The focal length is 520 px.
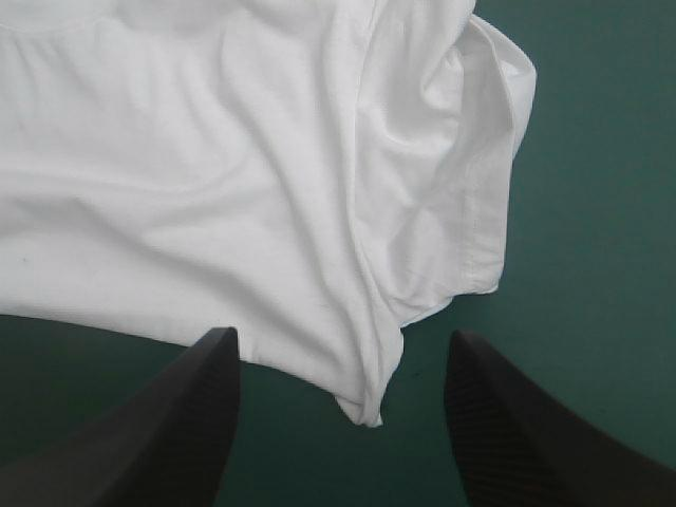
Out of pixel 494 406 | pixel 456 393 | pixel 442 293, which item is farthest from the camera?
pixel 442 293

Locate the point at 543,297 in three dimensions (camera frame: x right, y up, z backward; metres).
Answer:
(0.116, -0.038, -0.294)

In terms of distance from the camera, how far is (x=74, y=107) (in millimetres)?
338

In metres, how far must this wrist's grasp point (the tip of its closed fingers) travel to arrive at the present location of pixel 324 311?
0.181

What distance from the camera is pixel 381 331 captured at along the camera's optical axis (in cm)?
29.3

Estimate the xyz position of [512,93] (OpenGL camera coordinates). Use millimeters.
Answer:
(100, 77, -299)

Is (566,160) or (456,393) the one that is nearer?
(456,393)

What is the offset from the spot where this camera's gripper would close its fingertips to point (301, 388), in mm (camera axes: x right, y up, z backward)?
(-22, -64, -192)

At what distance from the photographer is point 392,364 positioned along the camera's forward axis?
0.292 m

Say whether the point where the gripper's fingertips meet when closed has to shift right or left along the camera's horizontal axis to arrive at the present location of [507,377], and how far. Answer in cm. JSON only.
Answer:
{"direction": "right", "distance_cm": 3.0}

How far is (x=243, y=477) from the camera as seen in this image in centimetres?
31.9

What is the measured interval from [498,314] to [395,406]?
0.080 meters

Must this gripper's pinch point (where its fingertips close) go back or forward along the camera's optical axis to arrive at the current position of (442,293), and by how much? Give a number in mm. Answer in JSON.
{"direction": "forward", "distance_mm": 169}

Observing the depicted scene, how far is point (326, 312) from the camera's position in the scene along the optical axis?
302 mm

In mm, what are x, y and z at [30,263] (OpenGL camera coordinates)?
(-198, -22, -341)

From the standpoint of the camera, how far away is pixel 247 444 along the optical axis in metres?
0.319

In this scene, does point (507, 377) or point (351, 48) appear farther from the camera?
point (351, 48)

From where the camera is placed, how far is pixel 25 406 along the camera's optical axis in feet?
1.124

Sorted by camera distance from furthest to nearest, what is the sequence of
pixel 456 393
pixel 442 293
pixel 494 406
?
pixel 442 293
pixel 456 393
pixel 494 406

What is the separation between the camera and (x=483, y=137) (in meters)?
0.300

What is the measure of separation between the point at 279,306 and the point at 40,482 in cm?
24.6

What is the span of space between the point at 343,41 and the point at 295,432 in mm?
235

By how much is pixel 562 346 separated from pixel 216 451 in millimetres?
241

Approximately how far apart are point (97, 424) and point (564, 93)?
29.1cm

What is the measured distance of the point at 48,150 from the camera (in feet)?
1.115

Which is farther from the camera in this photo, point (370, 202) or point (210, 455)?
point (370, 202)

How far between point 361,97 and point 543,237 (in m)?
0.131
